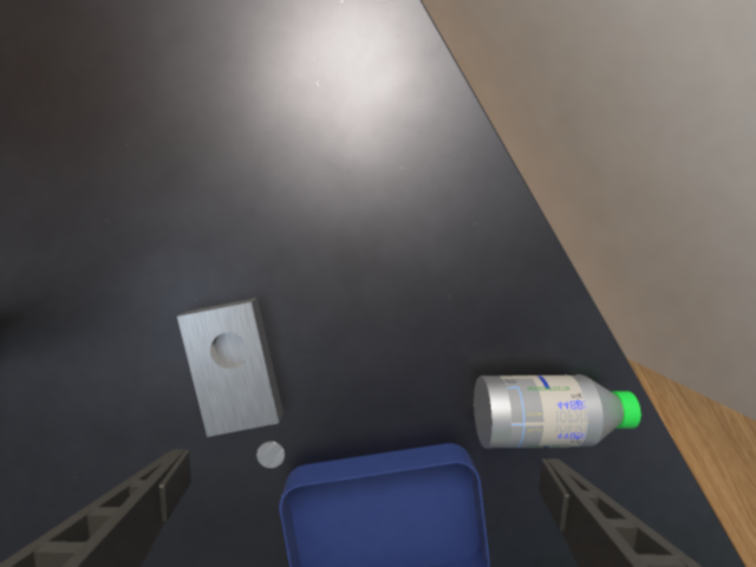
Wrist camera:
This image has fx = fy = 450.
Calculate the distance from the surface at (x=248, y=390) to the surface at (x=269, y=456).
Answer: Around 73 mm.
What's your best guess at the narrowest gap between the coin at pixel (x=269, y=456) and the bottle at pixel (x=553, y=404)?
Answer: Around 173 mm.
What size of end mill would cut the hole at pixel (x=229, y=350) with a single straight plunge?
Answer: Around 31 mm.
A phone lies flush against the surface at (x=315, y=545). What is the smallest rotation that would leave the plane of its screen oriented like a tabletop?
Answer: Around 0°.
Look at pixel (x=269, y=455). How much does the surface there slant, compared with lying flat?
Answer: Around 0°.
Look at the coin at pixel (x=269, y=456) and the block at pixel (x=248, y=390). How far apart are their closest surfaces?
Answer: Around 23 mm.
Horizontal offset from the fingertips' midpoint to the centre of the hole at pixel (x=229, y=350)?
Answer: Around 115 mm.
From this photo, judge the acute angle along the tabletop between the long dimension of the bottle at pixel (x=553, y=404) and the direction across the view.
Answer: Around 0°.
